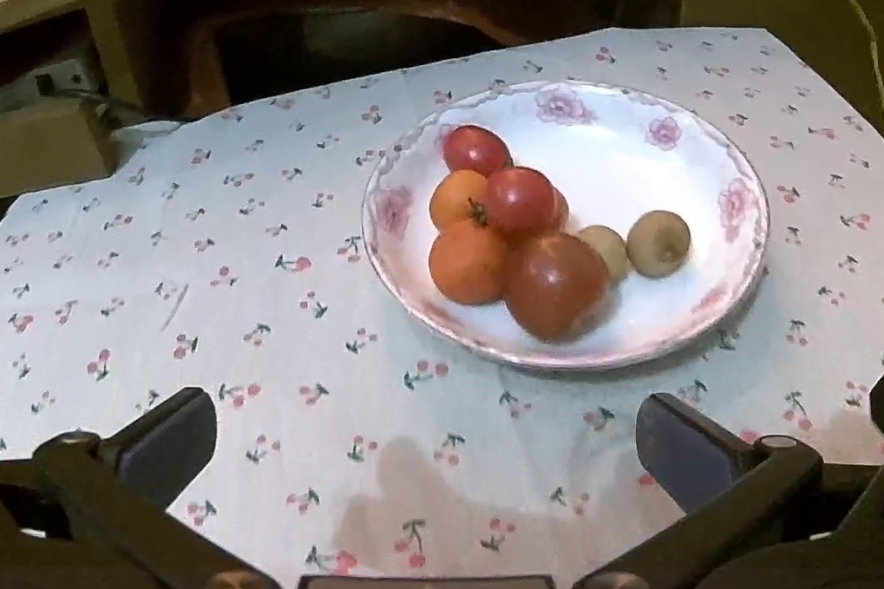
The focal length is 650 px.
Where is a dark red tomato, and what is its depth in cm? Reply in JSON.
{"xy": [470, 147], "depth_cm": 30.7}
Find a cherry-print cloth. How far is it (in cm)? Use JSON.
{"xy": [374, 448], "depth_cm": 23.7}
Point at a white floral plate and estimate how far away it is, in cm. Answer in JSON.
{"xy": [619, 151], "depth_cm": 32.6}
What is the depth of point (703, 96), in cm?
36.9
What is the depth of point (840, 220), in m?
0.29
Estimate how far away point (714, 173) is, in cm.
28.7
